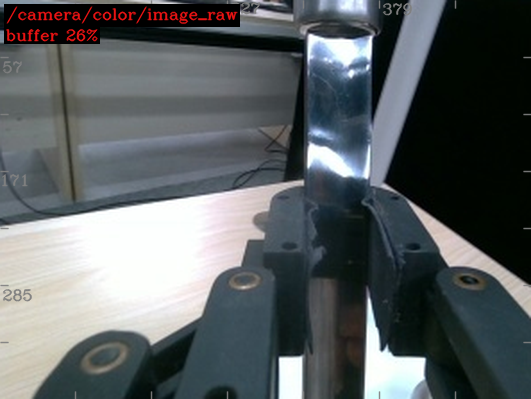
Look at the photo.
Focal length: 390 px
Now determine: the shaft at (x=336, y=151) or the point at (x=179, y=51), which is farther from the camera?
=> the point at (x=179, y=51)
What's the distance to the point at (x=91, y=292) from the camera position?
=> 14.3 inches
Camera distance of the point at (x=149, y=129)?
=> 61.0 inches
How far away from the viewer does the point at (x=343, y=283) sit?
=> 3.6 inches
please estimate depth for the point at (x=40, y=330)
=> 12.8 inches
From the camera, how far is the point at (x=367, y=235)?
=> 3.7 inches
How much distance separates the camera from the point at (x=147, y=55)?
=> 54.8 inches
